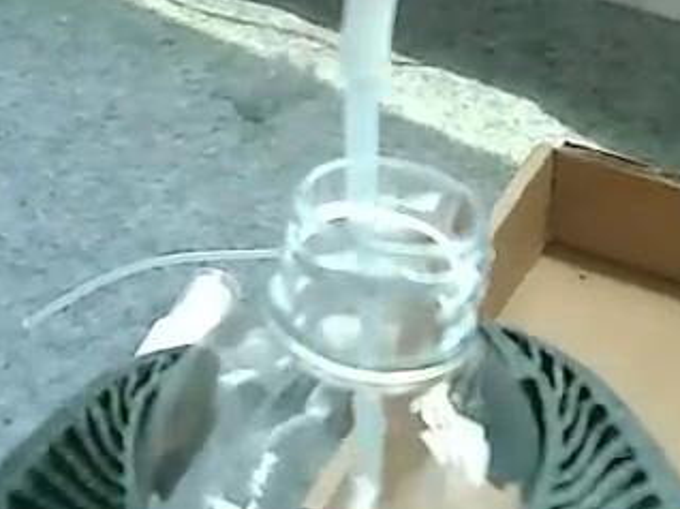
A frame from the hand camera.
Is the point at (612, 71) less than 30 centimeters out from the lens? no
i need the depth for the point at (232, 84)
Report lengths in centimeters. The point at (232, 84) sits about 41.8 centimeters away.
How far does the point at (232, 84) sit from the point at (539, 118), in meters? Approximately 0.134 meters.
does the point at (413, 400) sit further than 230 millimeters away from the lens no
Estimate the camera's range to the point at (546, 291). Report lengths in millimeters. Its depth is about 320 millimeters.
